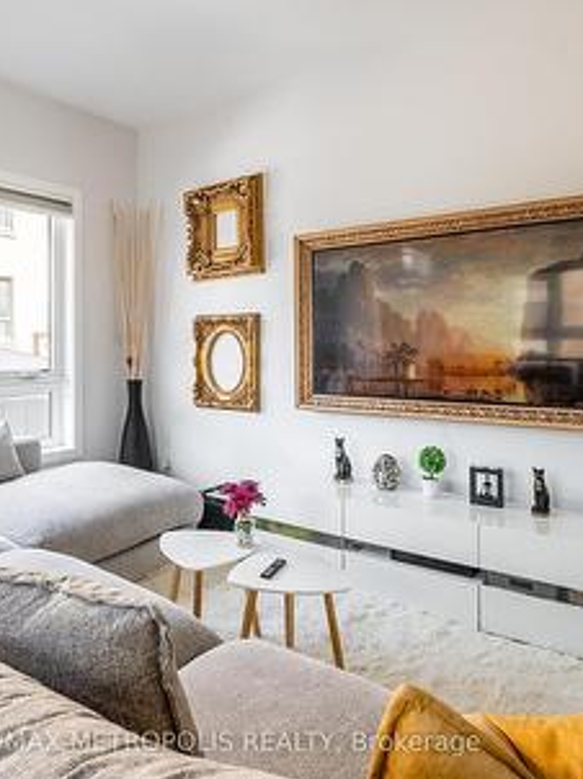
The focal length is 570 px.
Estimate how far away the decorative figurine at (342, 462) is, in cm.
320.3
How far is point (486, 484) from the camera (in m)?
2.736
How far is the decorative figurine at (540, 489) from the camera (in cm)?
259.8
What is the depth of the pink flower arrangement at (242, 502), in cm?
245.1
